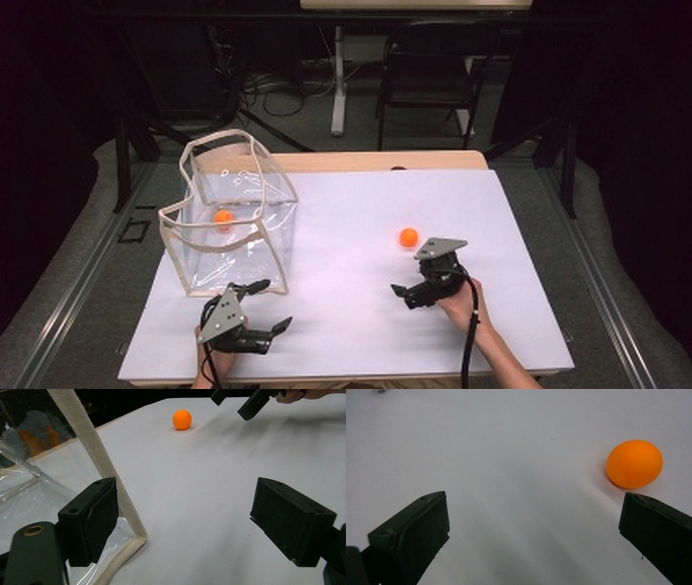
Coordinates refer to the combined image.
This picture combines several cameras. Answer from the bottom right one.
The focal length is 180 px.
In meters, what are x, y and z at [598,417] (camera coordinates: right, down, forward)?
(0.092, -0.081, 0.205)

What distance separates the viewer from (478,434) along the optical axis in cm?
18.6

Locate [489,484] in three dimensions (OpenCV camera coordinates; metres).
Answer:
(-0.026, -0.002, 0.158)

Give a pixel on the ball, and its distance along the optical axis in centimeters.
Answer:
(635,463), 13.4 centimeters

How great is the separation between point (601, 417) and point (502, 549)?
183mm

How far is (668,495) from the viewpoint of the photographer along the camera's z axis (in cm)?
15.8

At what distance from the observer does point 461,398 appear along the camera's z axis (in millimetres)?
215

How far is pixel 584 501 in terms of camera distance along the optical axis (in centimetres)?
15.3

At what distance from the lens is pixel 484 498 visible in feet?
0.50

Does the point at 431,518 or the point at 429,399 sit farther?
the point at 429,399

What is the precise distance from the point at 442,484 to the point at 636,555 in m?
0.17

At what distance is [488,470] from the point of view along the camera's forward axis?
0.17 meters

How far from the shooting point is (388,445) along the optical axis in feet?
0.58

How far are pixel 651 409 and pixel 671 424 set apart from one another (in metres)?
0.03

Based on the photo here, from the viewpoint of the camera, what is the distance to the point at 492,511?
0.479ft

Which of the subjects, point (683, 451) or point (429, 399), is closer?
point (683, 451)

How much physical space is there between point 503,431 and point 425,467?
8.6cm

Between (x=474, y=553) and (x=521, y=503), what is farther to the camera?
(x=521, y=503)
